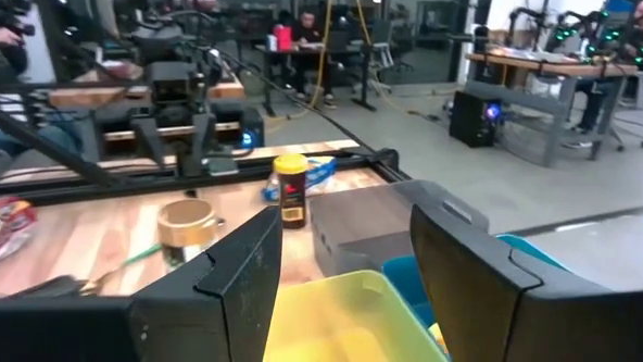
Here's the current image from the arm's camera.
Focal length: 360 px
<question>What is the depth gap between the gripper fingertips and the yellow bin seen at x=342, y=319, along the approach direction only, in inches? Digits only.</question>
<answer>7.3</answer>
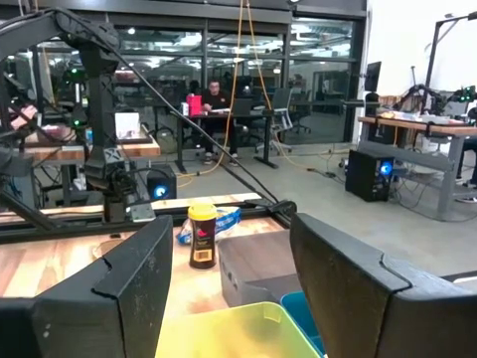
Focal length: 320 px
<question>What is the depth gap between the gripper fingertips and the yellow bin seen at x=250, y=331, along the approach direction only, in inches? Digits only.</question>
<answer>7.6</answer>
